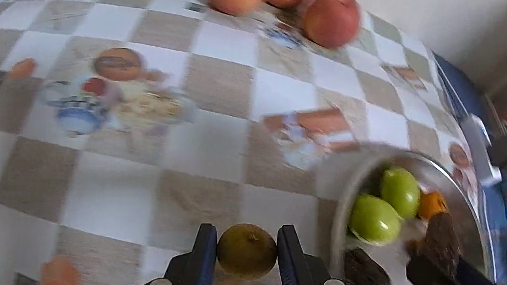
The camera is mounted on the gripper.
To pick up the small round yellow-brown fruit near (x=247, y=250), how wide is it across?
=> Approximately 25 millimeters.
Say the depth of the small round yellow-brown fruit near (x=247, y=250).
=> 109 millimeters or so.
